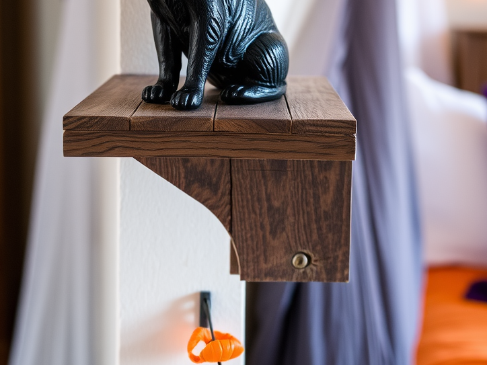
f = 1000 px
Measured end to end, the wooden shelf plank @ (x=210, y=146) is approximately 17.9 centimeters.
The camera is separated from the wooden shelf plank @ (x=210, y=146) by 61.6 centimeters.
